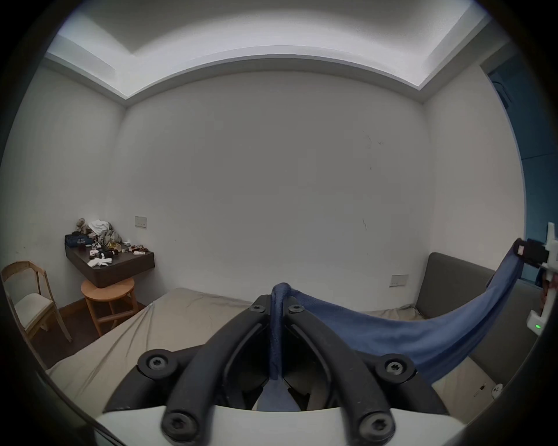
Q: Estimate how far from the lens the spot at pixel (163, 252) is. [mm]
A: 1138
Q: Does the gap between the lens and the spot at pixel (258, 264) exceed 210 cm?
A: No
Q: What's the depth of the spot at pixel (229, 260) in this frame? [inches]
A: 42.9
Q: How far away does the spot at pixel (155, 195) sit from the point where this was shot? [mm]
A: 1114
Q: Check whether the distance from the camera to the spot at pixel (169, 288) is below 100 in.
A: Yes
